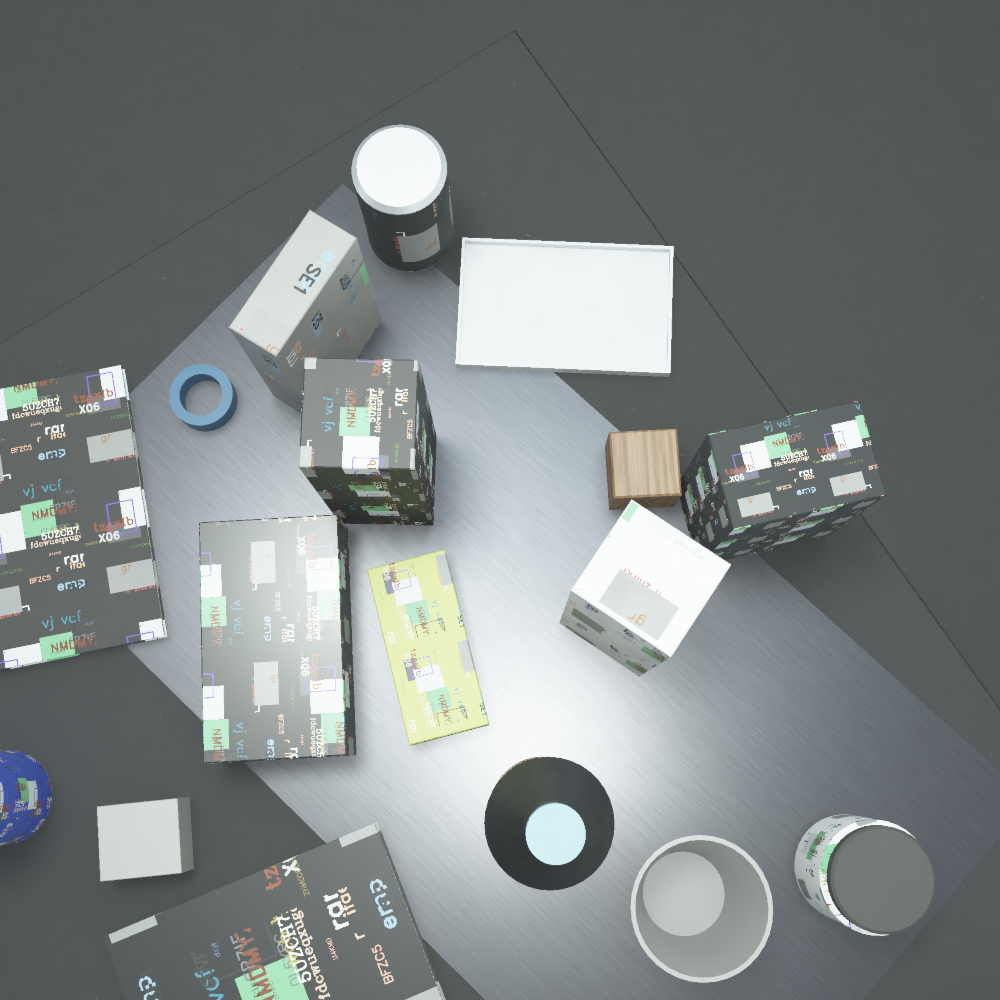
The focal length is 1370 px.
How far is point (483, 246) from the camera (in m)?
1.06
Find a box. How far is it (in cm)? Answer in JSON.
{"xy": [276, 639], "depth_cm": 94.4}
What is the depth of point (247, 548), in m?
0.96
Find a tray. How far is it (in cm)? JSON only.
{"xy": [565, 307], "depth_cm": 104.9}
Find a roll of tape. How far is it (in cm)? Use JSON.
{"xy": [194, 378], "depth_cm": 103.1}
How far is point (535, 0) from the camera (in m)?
1.77
